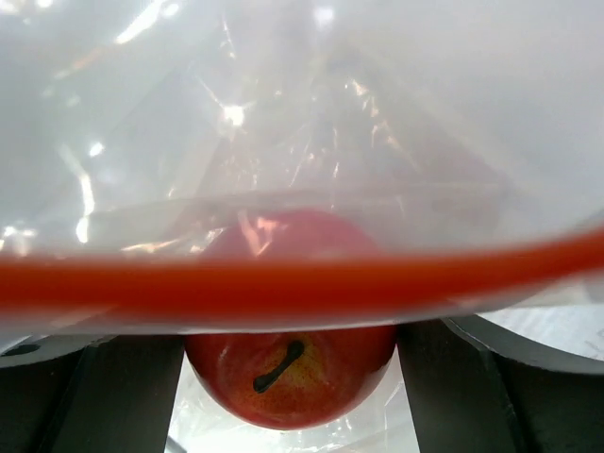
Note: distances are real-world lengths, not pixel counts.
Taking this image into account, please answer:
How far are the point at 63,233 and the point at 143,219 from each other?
5.8 centimetres

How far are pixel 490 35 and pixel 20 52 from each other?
27.4 cm

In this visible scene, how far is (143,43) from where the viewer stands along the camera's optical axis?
0.676 feet

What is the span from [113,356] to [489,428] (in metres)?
0.08

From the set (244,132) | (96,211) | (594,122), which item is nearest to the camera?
(594,122)

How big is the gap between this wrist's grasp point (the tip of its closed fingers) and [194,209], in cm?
8.2

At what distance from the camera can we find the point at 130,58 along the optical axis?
0.686ft

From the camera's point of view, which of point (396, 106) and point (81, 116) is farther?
point (81, 116)

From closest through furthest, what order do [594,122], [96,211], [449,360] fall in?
[449,360] → [594,122] → [96,211]

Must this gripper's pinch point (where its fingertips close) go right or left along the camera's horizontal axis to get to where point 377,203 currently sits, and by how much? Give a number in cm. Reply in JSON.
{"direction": "right", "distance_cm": 4.0}

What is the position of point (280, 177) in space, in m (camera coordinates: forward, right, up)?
(0.187, -0.011, 0.026)

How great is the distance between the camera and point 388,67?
167mm

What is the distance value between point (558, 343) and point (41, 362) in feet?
0.58

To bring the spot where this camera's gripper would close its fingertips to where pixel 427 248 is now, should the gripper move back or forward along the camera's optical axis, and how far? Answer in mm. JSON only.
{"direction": "forward", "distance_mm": 31}

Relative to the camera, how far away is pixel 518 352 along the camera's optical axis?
74 millimetres

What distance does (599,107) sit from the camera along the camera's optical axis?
14.3cm

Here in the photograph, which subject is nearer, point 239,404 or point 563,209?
point 239,404

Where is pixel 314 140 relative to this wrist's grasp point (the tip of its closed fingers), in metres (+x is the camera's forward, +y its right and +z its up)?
(0.032, 0.010, 0.064)

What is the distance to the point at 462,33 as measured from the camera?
15.7 cm

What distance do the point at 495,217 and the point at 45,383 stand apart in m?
0.17

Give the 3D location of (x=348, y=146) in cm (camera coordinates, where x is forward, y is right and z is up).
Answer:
(17.7, 2.2, 4.0)

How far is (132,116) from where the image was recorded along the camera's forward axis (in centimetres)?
21.0

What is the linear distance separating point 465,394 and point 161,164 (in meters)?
0.18

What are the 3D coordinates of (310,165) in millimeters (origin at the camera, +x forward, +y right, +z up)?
(182, 4, 32)

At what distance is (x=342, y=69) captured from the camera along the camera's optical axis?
17.4 centimetres

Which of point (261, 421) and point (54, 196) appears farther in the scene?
point (54, 196)

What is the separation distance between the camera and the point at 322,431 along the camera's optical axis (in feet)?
0.60
